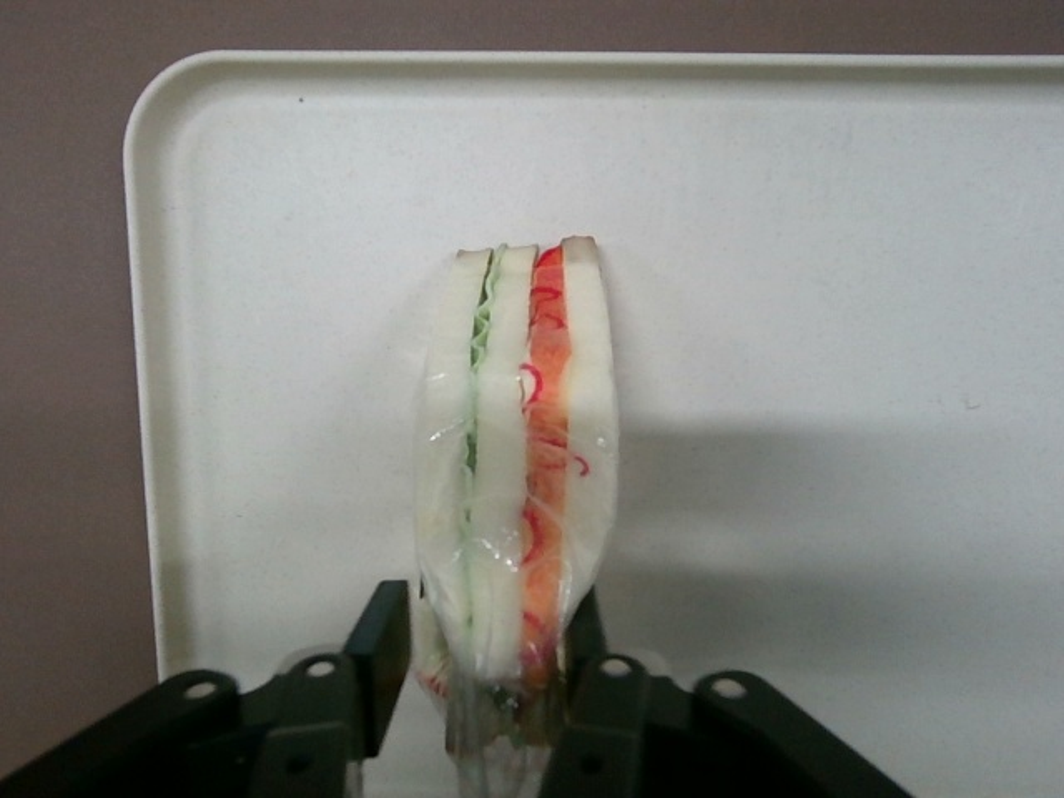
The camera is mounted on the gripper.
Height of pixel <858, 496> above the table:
0 cm
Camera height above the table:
22 cm
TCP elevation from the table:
6 cm
